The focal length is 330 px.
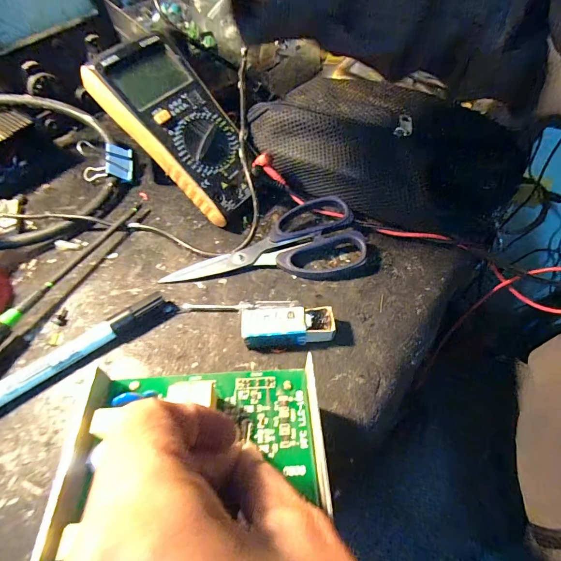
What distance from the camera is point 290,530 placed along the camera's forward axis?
86 mm

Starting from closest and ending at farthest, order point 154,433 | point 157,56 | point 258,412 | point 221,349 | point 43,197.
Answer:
point 154,433 < point 258,412 < point 221,349 < point 157,56 < point 43,197

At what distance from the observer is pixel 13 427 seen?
224 millimetres

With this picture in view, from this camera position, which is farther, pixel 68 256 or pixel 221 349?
pixel 68 256

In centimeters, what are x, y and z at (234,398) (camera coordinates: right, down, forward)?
(-2.4, 6.2, 17.1)

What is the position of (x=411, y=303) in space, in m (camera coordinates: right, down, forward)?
(0.107, 0.019, 0.267)

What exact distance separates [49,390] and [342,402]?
0.691 feet

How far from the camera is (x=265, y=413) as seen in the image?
0.17m

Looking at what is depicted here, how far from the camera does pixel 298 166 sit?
0.32 meters

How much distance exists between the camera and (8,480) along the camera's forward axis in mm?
204

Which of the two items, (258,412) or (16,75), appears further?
(16,75)

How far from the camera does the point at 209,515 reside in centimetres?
6.9

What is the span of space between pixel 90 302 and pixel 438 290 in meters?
0.29

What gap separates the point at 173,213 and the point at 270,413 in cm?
24.8

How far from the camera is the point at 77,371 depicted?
9.68 inches

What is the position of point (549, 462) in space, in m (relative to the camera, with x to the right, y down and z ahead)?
(0.213, 0.144, 0.260)

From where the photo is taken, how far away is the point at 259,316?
24.4 centimetres

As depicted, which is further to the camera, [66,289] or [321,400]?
[66,289]

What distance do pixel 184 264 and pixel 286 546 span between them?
0.25 metres

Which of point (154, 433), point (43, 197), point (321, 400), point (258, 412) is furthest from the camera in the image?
point (43, 197)

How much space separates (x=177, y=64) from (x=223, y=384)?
28.8cm

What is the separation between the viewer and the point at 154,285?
11.43 inches

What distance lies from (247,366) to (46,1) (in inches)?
19.31
